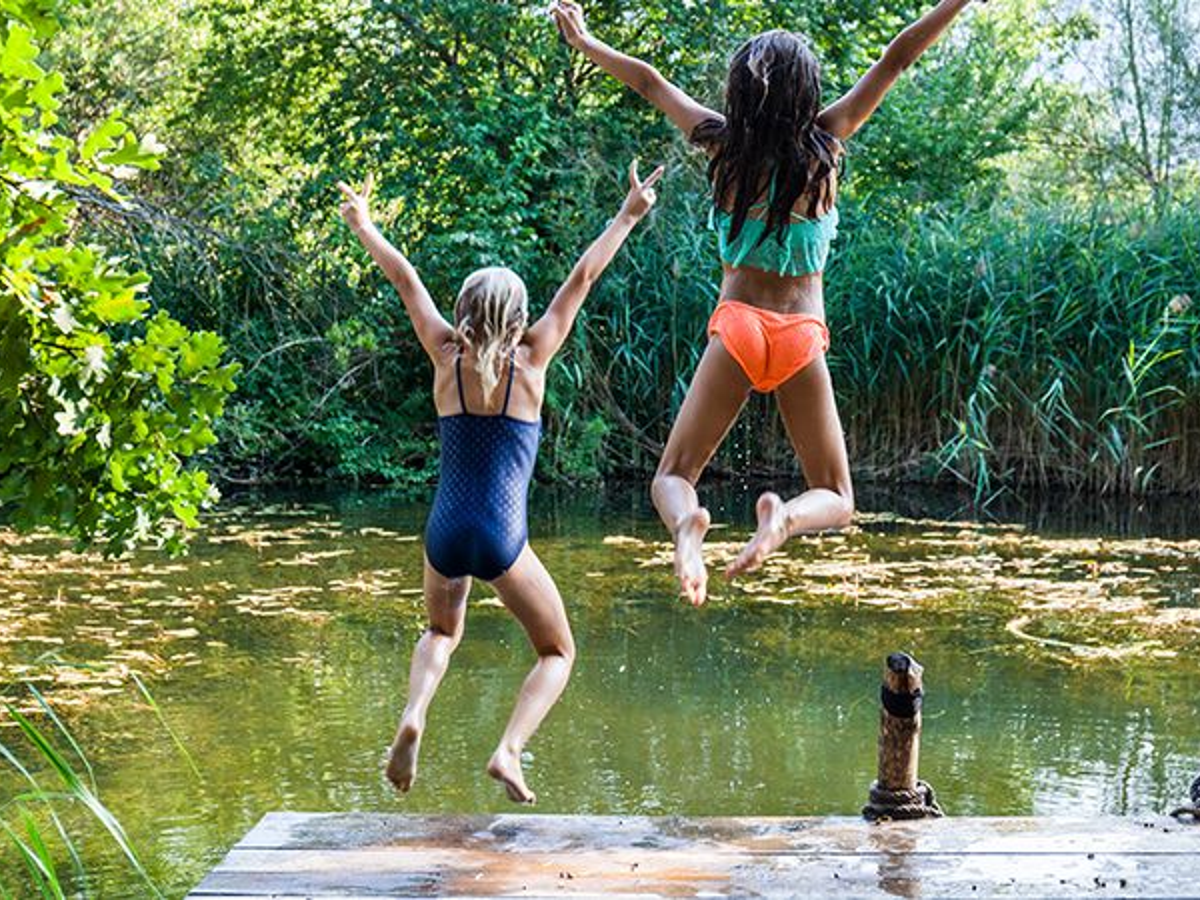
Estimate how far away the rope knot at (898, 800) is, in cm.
492.2
